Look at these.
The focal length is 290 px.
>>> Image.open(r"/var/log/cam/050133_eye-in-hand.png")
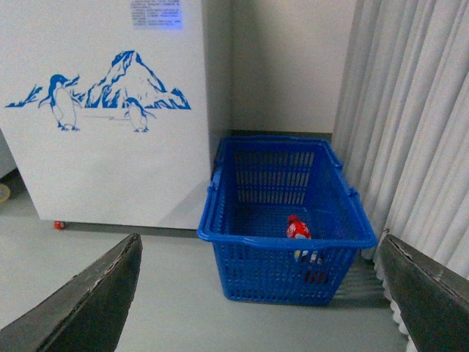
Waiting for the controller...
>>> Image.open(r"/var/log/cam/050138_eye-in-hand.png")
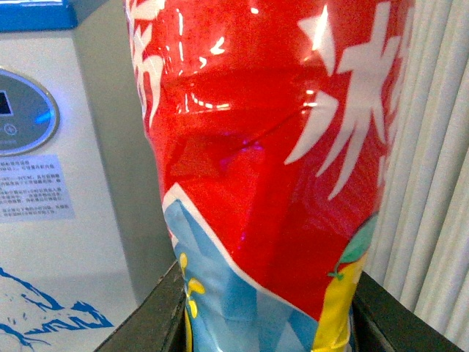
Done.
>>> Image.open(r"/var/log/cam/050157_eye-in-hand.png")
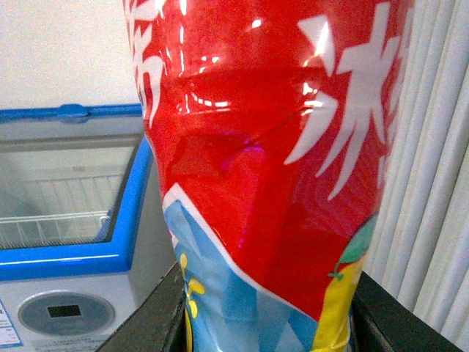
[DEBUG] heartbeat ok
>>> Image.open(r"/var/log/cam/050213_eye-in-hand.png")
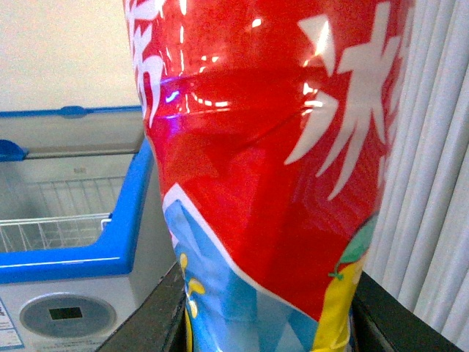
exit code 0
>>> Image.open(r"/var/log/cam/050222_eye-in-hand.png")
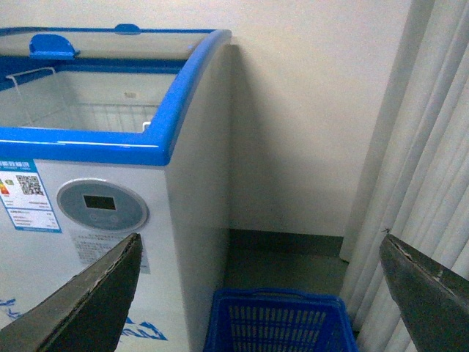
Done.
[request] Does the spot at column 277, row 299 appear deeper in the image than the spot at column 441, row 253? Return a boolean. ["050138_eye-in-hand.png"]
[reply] false
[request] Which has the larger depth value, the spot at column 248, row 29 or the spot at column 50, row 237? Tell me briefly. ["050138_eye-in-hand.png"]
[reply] The spot at column 50, row 237.
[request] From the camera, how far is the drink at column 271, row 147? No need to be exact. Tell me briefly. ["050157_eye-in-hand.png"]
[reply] Estimated at 2 inches.
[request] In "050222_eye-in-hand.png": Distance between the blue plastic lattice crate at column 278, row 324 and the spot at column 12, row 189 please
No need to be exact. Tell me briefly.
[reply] Somewhere around 29 inches.
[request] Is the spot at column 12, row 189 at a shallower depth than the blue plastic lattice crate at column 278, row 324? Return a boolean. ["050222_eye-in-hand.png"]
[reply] true
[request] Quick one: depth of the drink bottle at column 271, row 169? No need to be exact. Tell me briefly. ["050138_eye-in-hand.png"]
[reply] Around 2 inches.
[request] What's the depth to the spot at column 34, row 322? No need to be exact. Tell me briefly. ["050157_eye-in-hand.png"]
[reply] The spot at column 34, row 322 sits about 15 inches away.
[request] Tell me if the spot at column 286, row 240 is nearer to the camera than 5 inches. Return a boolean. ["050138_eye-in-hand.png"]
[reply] true
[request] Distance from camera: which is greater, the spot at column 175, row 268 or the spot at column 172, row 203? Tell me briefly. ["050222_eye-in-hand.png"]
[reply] The spot at column 175, row 268 lies farther out.
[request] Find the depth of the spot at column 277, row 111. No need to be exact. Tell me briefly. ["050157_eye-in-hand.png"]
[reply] Depth: 2 inches.
